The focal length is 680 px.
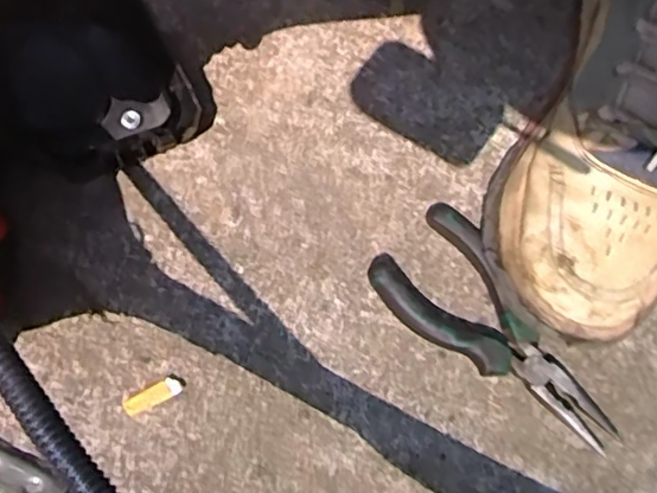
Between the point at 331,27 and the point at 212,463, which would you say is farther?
the point at 331,27

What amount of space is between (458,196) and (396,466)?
0.515ft

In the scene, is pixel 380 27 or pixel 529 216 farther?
pixel 380 27

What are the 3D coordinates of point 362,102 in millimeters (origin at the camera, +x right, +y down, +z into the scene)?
(21, -89, 416)

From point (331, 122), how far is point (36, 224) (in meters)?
0.182

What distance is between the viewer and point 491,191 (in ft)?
1.255

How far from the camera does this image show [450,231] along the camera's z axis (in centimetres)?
37.7

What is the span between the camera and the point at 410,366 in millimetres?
370

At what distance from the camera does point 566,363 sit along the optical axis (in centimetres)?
36.9

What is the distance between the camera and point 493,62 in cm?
42.4

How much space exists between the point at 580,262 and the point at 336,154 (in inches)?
6.06

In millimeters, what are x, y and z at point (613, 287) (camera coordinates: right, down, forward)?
(139, 20, 328)

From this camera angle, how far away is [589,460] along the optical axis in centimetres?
35.5

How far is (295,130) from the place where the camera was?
1.346ft

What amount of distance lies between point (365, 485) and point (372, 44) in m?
0.263

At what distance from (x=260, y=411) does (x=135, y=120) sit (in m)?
0.183

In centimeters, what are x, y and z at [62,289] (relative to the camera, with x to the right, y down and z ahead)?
(-15.1, 2.5, 38.4)

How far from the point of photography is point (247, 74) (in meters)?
0.418

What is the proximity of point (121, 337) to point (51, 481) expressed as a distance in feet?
0.569

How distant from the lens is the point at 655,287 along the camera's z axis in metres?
0.334

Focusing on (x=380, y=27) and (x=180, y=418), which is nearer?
(x=180, y=418)
